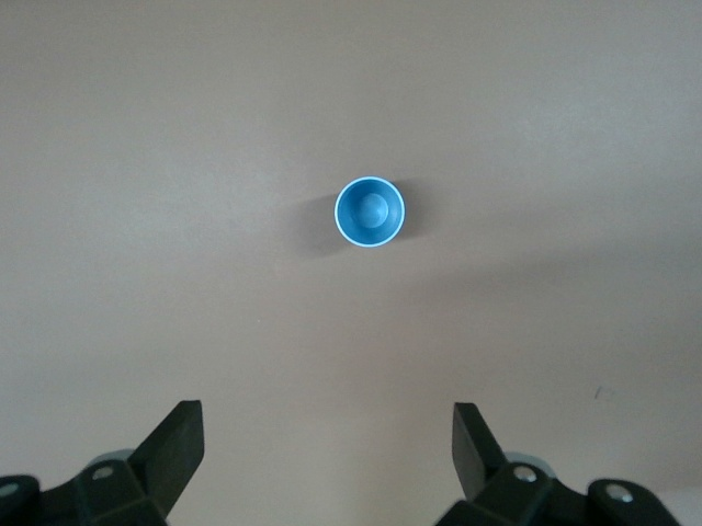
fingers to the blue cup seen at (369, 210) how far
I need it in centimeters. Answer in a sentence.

The Euclidean distance from the gripper fingertips to the blue cup seen at (369, 210) is 41.7 cm.

